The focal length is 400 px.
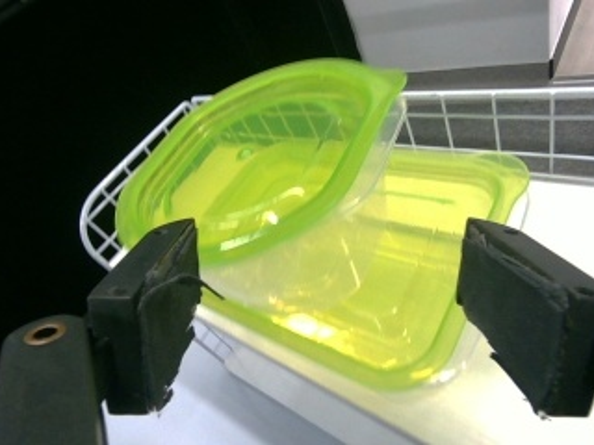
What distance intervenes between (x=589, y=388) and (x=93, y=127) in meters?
1.220

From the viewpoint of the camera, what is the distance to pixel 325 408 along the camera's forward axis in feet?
1.216

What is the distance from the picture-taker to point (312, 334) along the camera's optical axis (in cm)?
15.7

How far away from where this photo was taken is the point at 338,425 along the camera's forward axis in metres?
0.357

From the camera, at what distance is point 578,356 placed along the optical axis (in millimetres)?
68

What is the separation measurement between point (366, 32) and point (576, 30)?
80.4 centimetres

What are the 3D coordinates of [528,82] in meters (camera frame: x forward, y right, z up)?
(1.494, 0.858, 0.521)

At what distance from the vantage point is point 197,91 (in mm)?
1294

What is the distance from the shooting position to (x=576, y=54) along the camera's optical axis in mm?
1466

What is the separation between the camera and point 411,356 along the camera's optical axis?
0.139m

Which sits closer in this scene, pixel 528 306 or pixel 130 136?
pixel 528 306

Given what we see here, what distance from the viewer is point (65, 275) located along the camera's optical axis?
3.620 ft

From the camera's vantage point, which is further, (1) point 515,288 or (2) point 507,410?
(2) point 507,410

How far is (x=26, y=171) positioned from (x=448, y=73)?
5.217 feet

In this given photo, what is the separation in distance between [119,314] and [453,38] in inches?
71.92

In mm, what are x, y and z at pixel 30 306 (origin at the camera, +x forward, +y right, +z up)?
(1067, -712, -226)

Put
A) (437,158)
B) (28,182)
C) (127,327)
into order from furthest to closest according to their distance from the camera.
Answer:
(28,182) > (437,158) > (127,327)
